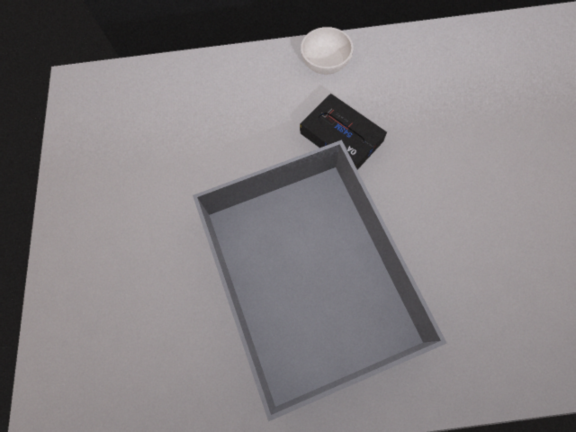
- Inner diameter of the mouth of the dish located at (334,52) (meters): 0.083
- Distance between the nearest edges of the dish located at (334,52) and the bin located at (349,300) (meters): 0.165
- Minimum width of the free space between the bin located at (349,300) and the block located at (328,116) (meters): 0.005
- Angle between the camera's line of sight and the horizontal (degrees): 70
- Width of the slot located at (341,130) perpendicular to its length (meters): 0.025
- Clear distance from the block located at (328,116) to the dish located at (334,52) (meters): 0.048
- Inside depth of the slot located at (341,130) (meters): 0.005
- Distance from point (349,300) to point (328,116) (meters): 0.291
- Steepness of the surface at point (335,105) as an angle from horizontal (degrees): 0
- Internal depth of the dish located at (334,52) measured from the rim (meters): 0.028
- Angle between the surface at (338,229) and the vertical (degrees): 90
